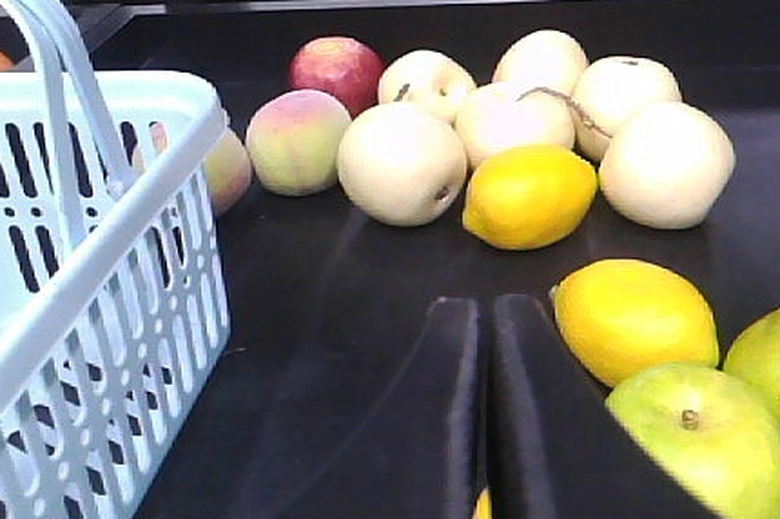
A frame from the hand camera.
Measured only along the gripper's pointing direction, how far away from the fingertips is the basket at (66,313) in mm?
178
Left/right offset of the lemon at (532,191) with respect to the end effector in mm?
right: 37
How far across, left or right, is the basket at (66,313) from the jaws in mm?
left: 144
What is the depth gap between the gripper fingertips and the lemon at (532,191), along the approach direction only in mm?
398
